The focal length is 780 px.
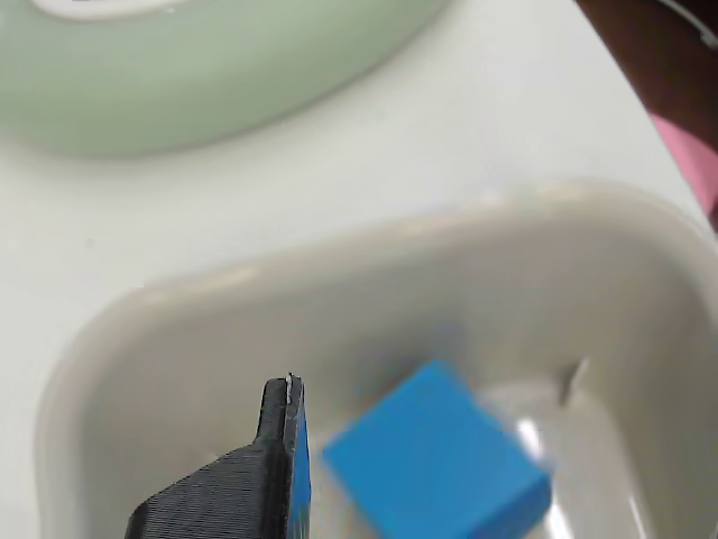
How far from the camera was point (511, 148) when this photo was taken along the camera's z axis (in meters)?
0.31

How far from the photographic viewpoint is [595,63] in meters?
0.34

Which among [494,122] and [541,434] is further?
[494,122]

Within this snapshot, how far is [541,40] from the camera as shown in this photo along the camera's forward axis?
13.55 inches

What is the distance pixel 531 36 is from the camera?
1.136ft

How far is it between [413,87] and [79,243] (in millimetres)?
163

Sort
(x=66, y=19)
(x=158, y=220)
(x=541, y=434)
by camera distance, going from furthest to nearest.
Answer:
(x=66, y=19)
(x=158, y=220)
(x=541, y=434)

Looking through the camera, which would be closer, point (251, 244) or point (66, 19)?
point (251, 244)

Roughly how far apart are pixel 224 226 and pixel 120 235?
4.8 centimetres

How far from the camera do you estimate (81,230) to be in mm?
317

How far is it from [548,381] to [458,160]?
101 millimetres

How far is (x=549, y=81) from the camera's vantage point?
13.03 inches

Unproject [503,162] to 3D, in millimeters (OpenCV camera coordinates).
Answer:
(50, -45, 311)

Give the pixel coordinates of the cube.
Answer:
[436,463]

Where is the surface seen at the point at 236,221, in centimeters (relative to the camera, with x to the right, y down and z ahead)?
(-5.8, -2.1, 31.0)

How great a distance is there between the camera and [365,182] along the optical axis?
1.025ft

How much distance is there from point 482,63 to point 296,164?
0.10 metres

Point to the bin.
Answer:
(337, 253)

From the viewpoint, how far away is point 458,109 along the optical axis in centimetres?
32.7
